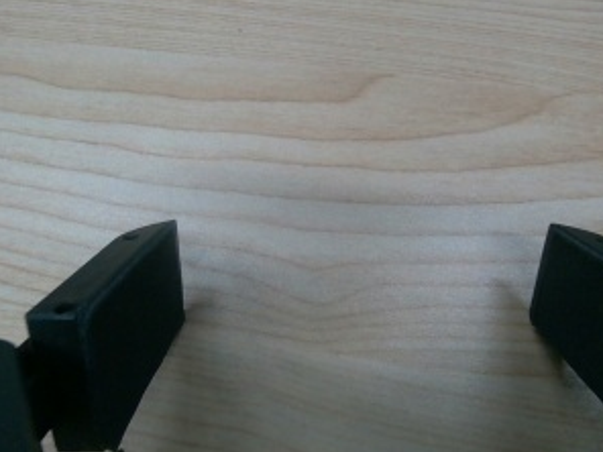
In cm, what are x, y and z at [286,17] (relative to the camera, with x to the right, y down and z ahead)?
(-0.5, -7.1, 15.0)

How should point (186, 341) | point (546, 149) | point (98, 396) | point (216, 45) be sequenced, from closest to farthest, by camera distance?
1. point (98, 396)
2. point (186, 341)
3. point (546, 149)
4. point (216, 45)

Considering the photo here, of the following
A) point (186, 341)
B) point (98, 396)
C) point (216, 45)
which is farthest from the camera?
point (216, 45)

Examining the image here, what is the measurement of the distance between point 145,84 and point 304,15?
5.8 centimetres

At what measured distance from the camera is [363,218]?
0.114 metres

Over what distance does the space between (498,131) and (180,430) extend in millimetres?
113

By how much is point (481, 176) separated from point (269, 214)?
0.191ft

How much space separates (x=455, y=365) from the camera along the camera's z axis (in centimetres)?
9.7

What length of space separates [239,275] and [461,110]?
0.080m

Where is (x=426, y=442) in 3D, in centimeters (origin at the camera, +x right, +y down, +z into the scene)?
(2.6, 4.5, 9.0)

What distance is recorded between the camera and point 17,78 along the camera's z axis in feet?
0.458

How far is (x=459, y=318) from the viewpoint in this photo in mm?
102

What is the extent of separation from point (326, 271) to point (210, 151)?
4.8 cm

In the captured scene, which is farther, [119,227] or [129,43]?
[129,43]

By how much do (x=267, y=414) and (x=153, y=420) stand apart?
0.024 meters

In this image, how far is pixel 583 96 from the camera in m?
0.131

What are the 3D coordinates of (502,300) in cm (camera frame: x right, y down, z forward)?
(4.8, 1.8, 10.3)

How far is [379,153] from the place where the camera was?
0.403 ft

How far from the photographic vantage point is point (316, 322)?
0.334ft

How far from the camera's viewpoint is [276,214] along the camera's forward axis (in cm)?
11.5

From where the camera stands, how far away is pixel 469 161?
0.397ft

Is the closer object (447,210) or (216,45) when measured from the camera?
(447,210)

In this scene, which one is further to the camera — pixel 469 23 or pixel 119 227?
pixel 469 23
